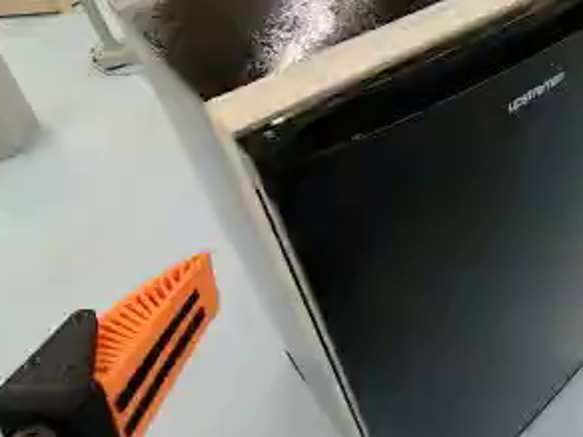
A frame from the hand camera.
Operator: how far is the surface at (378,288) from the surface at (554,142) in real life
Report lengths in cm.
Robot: That's roughly 22 centimetres.
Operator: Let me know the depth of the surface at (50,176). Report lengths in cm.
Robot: 193 centimetres.
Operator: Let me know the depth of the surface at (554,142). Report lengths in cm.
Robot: The camera is 41 centimetres from the surface at (554,142).
